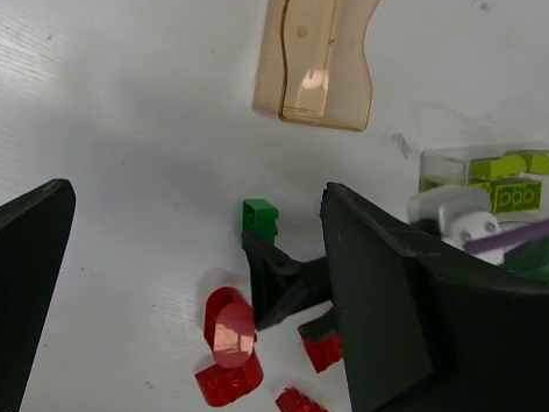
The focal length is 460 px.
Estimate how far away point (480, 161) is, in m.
0.471
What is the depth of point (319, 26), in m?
0.416
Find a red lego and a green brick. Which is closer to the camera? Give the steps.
Red lego: at (222, 384), depth ~ 41.8 cm
Green brick: at (514, 194), depth ~ 48.3 cm
Depths: 41.8 < 48.3
Closer: red lego
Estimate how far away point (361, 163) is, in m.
0.450
